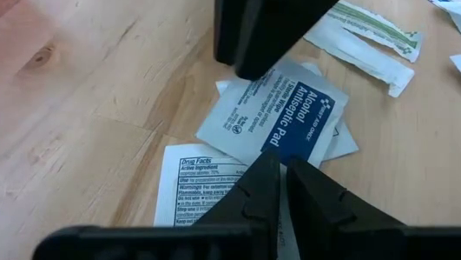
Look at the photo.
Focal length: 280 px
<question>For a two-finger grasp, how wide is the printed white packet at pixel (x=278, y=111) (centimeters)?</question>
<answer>5 cm.</answer>
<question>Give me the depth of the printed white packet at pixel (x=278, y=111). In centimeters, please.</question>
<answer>12 cm.</answer>
